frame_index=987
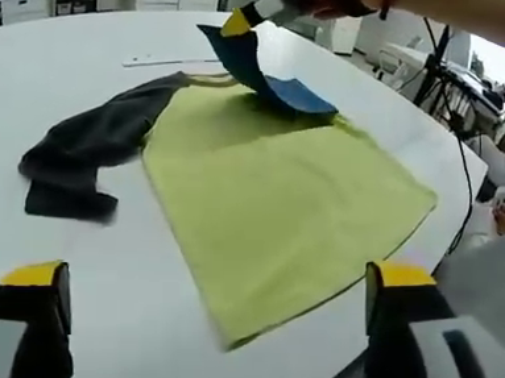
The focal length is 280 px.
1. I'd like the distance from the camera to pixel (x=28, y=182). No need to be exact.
227 mm from the camera.
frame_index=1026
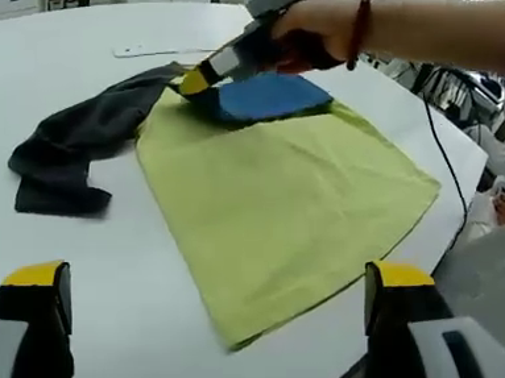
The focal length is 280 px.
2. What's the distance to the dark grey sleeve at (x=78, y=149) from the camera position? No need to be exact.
245 mm, roughly.
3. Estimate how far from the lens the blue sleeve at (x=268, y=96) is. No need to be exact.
Its depth is about 409 mm.
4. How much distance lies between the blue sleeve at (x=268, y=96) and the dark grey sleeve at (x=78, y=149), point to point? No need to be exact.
It's about 281 mm.
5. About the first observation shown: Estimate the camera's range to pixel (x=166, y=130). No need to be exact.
Looks like 336 mm.
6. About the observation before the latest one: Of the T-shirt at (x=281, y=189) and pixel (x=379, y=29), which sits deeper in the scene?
Pixel (x=379, y=29) is further away.
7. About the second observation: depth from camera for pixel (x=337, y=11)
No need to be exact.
Looks like 189 mm.
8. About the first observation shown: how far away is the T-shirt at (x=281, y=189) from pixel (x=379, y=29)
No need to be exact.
The distance is about 5000 mm.
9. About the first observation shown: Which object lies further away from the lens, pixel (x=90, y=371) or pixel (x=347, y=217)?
Pixel (x=347, y=217) is deeper.
